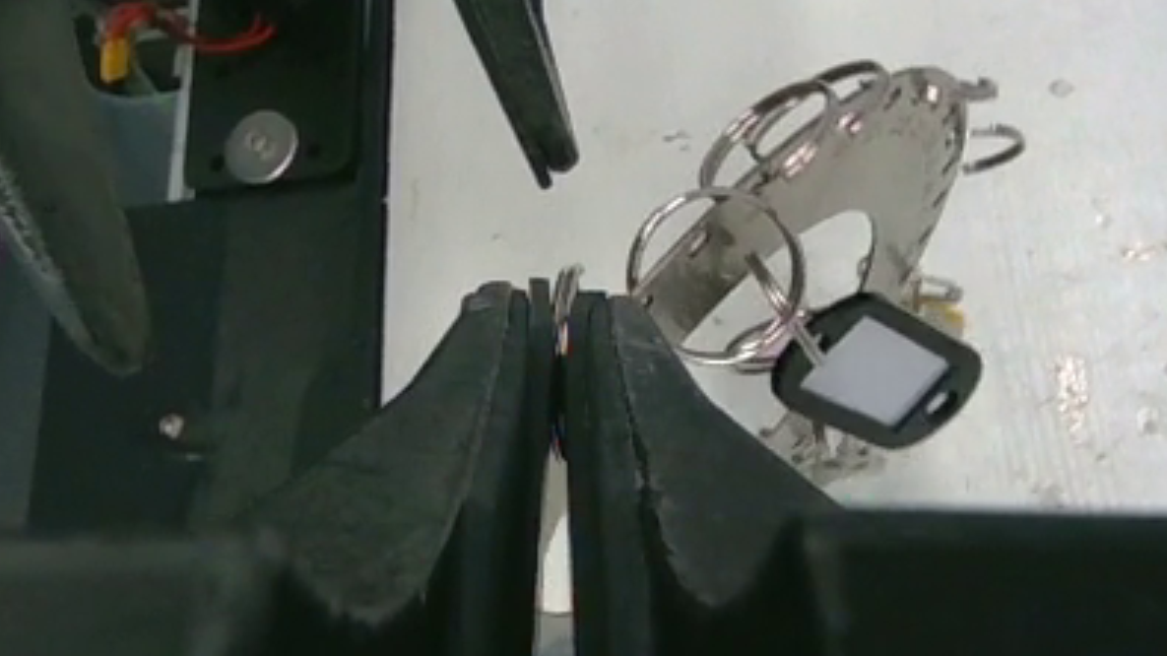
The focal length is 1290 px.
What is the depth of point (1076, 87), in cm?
42.7
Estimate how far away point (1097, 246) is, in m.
0.41
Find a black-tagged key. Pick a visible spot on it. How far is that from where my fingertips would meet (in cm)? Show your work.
Where the fingertips would meet: pixel (555, 318), depth: about 14.9 cm
Black-tagged key: pixel (890, 382), depth: about 17.9 cm
Forward = object depth - fingertip depth = 17.9 - 14.9 = 3.0 cm
Right of the fingertips: about 4.6 cm
Down from the fingertips: about 1.3 cm
Distance = sqrt(forward^2 + right^2 + down^2) = sqrt(3.0^2 + 4.6^2 + 1.3^2) = 5.6 cm
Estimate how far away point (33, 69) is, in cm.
16.8
